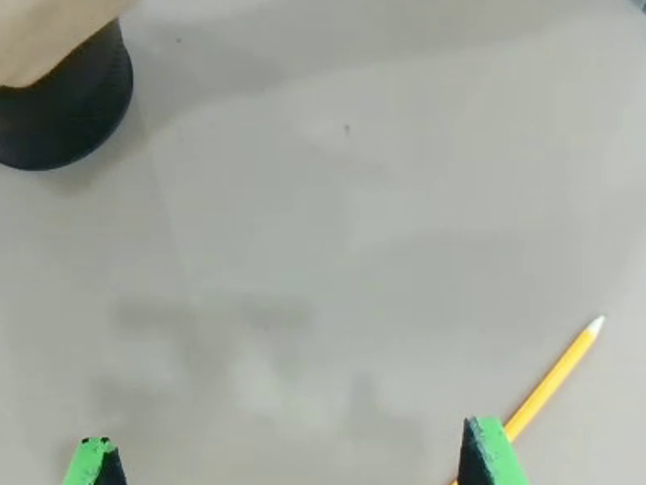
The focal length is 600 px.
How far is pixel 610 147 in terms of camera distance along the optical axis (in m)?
0.300

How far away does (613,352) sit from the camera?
0.278 meters

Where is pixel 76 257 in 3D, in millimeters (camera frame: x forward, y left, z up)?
(235, 103, -5)

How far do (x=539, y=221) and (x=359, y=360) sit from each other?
0.114 metres

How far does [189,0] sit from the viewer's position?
26.7cm

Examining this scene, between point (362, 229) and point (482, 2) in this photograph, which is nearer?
point (362, 229)

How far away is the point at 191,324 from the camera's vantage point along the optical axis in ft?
0.786

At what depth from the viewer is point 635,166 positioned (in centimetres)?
30.1

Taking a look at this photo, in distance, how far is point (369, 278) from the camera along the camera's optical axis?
25.8 centimetres

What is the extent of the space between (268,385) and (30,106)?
0.472 feet

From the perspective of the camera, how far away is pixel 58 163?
0.777 ft

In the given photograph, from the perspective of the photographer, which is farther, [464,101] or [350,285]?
[464,101]

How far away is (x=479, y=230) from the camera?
27.3 cm

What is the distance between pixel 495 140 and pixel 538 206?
1.51 inches

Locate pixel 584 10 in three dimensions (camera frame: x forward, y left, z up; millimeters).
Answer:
(316, -156, 140)

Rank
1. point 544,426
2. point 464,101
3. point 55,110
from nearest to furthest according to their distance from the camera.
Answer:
point 55,110 < point 544,426 < point 464,101

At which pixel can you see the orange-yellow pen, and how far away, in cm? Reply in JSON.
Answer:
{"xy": [530, 400], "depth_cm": 25.8}

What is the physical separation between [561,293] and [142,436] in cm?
20.5
